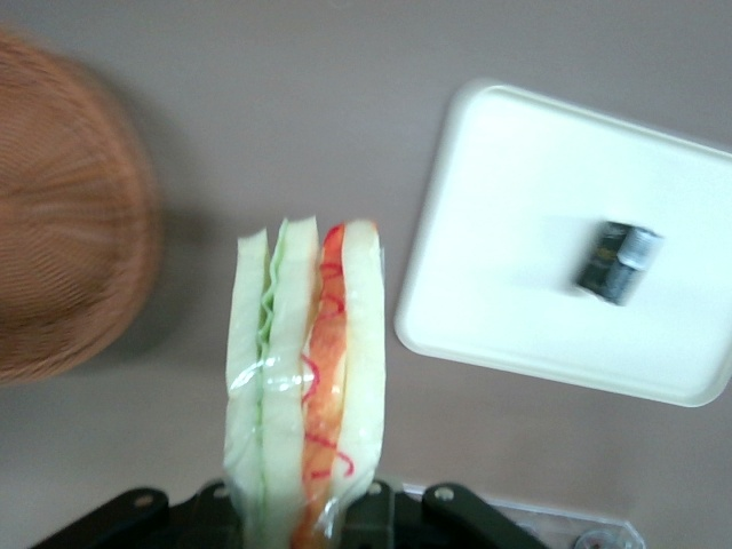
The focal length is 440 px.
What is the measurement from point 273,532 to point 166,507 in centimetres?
2.8

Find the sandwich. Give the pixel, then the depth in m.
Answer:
(303, 389), 0.107 m

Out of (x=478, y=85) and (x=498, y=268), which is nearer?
(x=478, y=85)

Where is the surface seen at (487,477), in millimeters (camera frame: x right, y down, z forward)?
(137, 228, 511)

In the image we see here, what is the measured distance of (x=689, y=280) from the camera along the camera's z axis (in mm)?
463

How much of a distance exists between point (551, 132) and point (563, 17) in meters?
0.10

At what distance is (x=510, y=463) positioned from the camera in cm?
50.9

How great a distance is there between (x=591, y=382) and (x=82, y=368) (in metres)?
0.54

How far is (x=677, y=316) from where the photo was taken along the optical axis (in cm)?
47.3

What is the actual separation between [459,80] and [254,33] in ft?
0.60

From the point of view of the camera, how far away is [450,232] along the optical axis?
1.421ft

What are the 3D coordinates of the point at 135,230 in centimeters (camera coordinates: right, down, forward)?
(-19.4, -4.2, 36.7)

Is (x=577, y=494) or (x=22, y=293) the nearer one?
(x=22, y=293)

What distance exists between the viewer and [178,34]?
376mm

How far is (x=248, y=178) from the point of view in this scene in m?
0.41

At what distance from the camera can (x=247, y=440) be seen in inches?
4.21

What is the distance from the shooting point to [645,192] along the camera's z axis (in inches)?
17.14

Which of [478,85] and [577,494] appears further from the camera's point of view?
[577,494]
